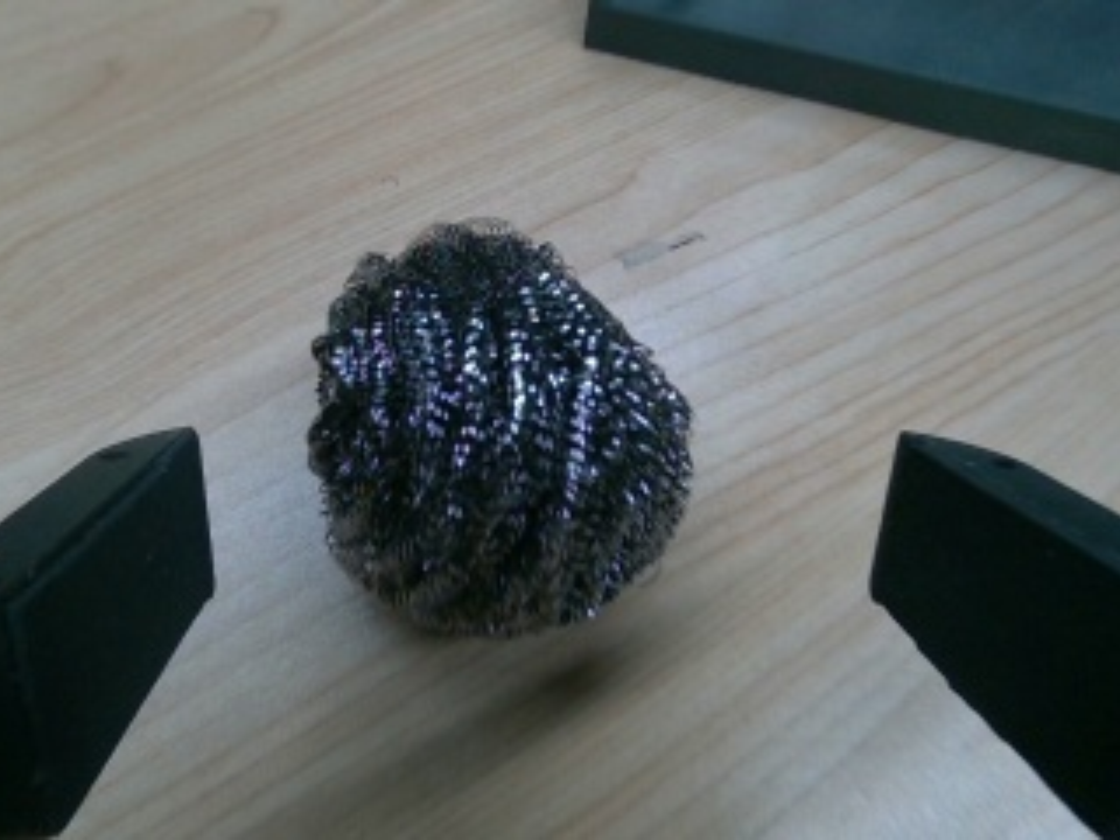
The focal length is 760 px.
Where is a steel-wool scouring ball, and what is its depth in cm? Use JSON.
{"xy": [498, 456], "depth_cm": 9.7}
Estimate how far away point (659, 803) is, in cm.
12.2
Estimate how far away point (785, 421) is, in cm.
15.1
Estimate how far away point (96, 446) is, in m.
0.146
